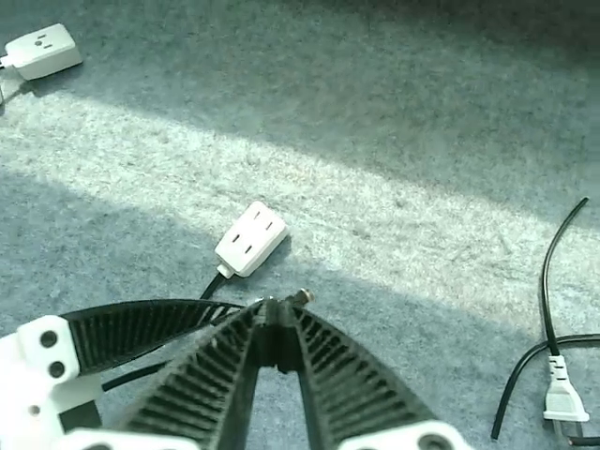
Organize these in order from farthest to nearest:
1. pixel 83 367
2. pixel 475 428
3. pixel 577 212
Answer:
1. pixel 577 212
2. pixel 475 428
3. pixel 83 367

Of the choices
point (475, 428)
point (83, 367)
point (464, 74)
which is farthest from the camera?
point (464, 74)

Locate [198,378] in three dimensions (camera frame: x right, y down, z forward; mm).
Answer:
(-25, 34, 94)

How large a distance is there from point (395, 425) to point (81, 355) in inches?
4.61

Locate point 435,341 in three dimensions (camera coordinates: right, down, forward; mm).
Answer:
(84, 79, 288)

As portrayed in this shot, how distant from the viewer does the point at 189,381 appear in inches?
3.61

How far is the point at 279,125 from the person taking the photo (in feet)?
1.115

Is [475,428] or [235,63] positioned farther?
[235,63]

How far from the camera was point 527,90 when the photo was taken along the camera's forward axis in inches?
13.70

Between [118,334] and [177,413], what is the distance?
3.40 inches

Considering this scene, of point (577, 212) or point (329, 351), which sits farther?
point (577, 212)

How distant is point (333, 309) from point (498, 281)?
0.389 ft

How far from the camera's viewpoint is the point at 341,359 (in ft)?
0.331

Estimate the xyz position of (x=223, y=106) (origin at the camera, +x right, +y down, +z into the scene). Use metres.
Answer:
(-0.071, -0.097, 0.344)

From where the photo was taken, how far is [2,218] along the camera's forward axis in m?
0.313

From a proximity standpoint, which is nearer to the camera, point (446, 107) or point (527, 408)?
point (527, 408)

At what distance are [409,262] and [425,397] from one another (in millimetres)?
91

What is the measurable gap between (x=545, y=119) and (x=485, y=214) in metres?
0.099

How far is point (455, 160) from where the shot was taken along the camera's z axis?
1.079 ft

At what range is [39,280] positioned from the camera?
0.300 metres

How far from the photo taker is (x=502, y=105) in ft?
1.128

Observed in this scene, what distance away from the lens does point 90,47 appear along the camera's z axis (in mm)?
361

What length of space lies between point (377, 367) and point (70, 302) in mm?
271
